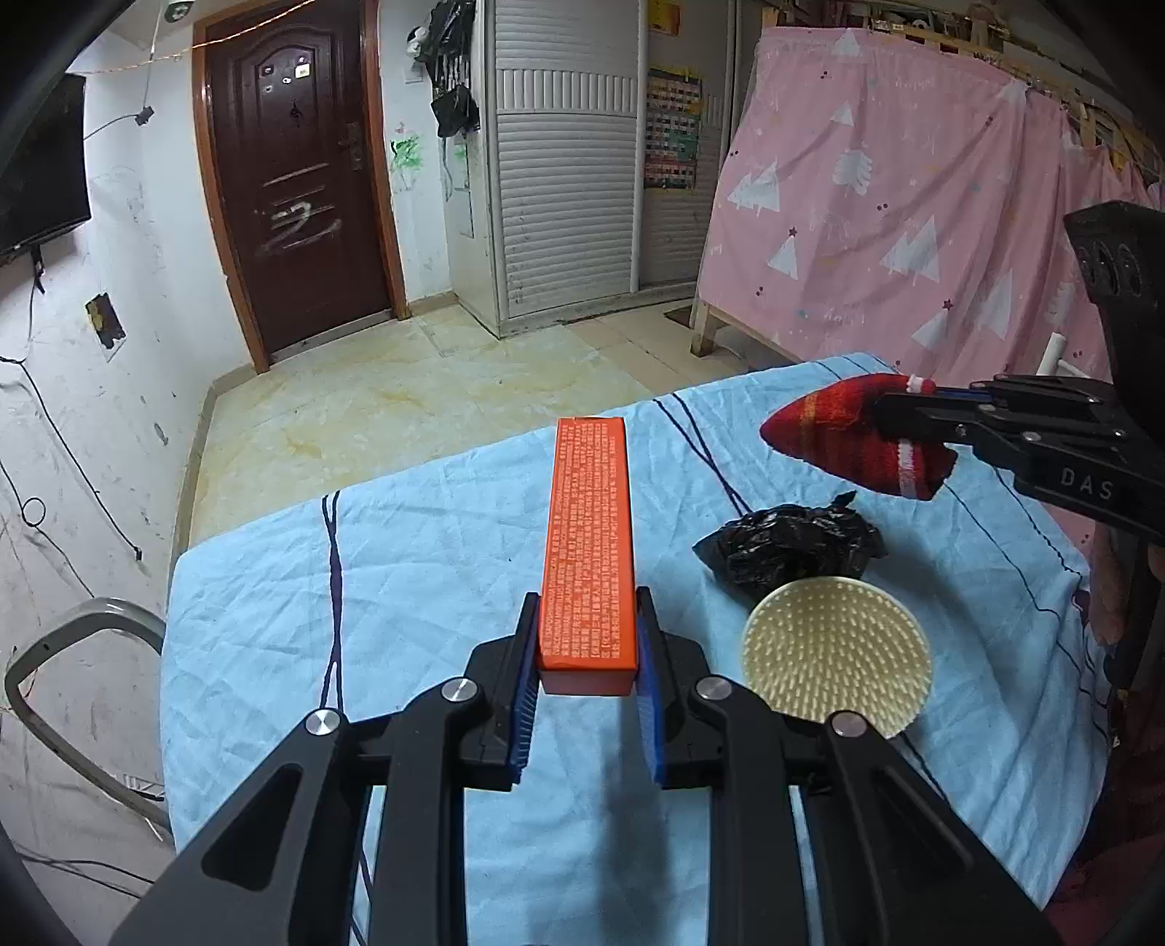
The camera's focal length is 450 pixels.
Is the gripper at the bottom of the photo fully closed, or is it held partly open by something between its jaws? It is held partly open, with its jaws closed around an object.
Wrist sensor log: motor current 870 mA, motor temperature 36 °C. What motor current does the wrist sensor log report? The motor current is 870 mA.
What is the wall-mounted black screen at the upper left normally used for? Watching TV or video
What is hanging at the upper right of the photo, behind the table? It is a pink curtain with a pattern of white trees.
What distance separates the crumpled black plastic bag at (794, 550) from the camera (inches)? 5.8
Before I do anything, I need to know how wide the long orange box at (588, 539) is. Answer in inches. 0.9
